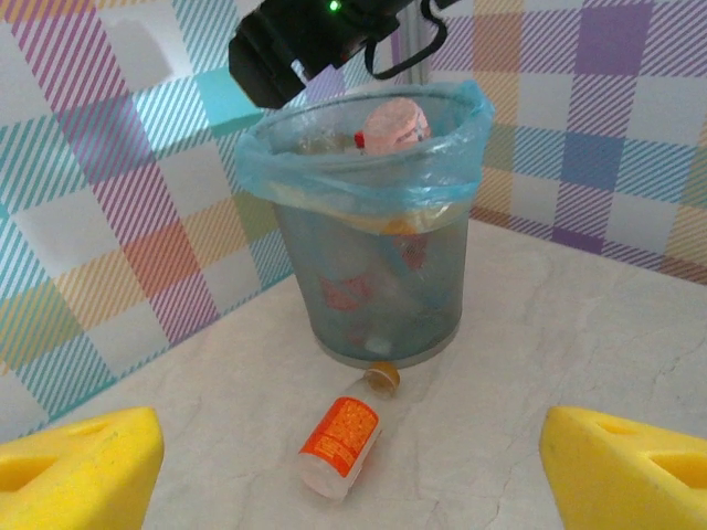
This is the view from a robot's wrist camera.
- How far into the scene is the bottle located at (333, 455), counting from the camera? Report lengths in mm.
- Roughly 390 mm from the viewpoint.
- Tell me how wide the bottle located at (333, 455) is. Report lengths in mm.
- Approximately 55 mm.
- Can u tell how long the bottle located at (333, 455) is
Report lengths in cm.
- Probably 15.4 cm.
